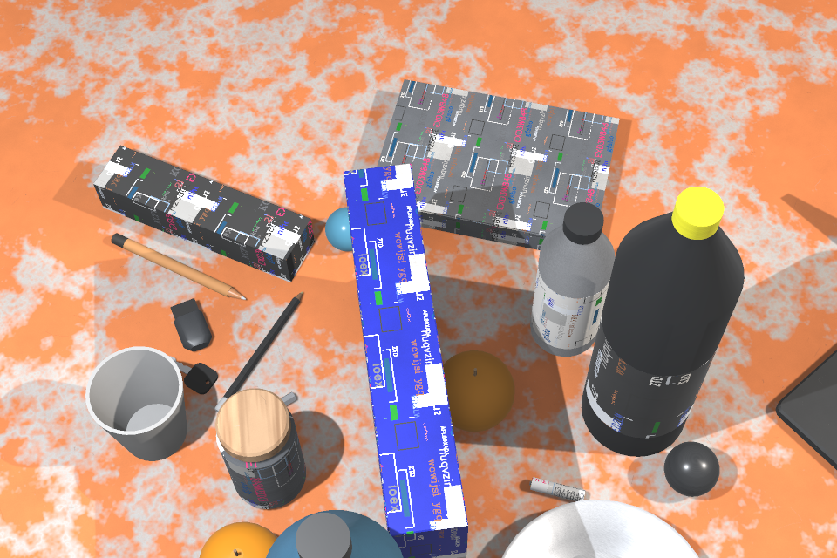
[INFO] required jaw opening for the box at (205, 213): 0.060 meters
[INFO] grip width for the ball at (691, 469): 0.042 meters
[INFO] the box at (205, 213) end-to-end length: 0.202 meters
